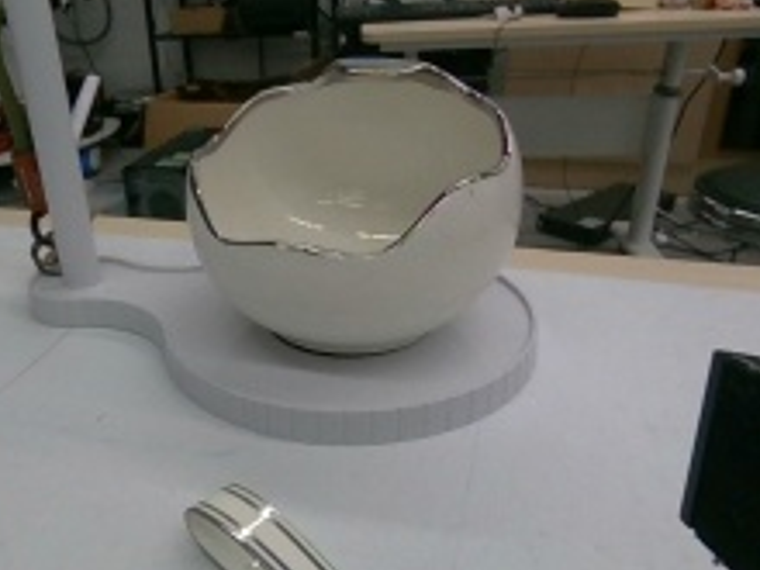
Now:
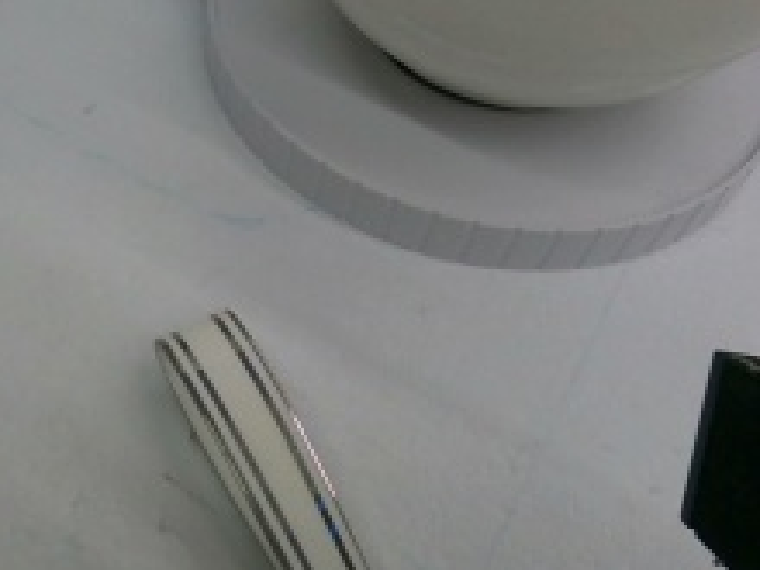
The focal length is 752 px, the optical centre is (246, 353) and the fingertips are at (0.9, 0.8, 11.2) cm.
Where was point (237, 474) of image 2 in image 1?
[262, 566]
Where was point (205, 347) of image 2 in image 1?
[221, 501]
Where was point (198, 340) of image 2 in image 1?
[218, 500]
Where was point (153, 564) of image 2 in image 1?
out of view
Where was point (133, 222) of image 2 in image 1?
[148, 469]
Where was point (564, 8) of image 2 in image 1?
[376, 277]
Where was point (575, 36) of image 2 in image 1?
[387, 289]
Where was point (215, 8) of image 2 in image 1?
[172, 342]
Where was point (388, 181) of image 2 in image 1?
[310, 402]
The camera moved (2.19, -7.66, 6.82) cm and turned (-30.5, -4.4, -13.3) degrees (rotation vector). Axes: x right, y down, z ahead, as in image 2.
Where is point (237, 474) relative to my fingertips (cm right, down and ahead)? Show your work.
Same point in image 1: (262, 566)
Lens distortion: small
With the camera's turn undone = (262, 566) rotated by (30.5, 4.4, 13.3) degrees = (318, 164)
Parallax in y = 164 - 474 = -310 px
Pixels from centre = 164 - 353 = -189 px
Depth = (focal length * move down - pixels from centre * move ahead) / parallax = (752 * (-7.66) - (-189) * 6.82) / (-310) = (-5760.32 - (-1288.98)) / (-310) = -4471.34 / (-310) = 14.4 cm
Right of the camera = (x - centre x) * depth / focal length = (237 - 246) * 14.4 / 752 = -0.2 cm
Down from the camera = (y - centre y) * depth / focal length = (474 - 353) * 14.4 / 752 = 2.3 cm
Offset = (right, down, depth) - fingertips = (-0.2, 2.3, 14.4) - (0.9, 0.8, 11.2) = (-1.1, 1.5, 3.2) cm
Is that point where the fingertips would close? no
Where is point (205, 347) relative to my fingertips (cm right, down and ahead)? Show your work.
Same point in image 1: (221, 501)
Lens distortion: small
With the camera's turn undone = (221, 501) rotated by (30.5, 4.4, 13.3) degrees = (294, 89)
Parallax in y = 89 - 347 = -258 px
Pixels from centre = 89 - 353 = -264 px
Depth = (focal length * move down - pixels from centre * move ahead) / parallax = (752 * (-7.66) - (-264) * 6.82) / (-258) = (-5760.32 - (-1800.48)) / (-258) = -3959.84 / (-258) = 15.3 cm
Right of the camera = (x - centre x) * depth / focal length = (205 - 246) * 15.3 / 752 = -0.8 cm
Down from the camera = (y - centre y) * depth / focal length = (347 - 353) * 15.3 / 752 = -0.1 cm
Offset = (right, down, depth) - fingertips = (-0.8, -0.1, 15.3) - (0.9, 0.8, 11.2) = (-1.7, -0.9, 4.1) cm
Is that point where the fingertips would close? no
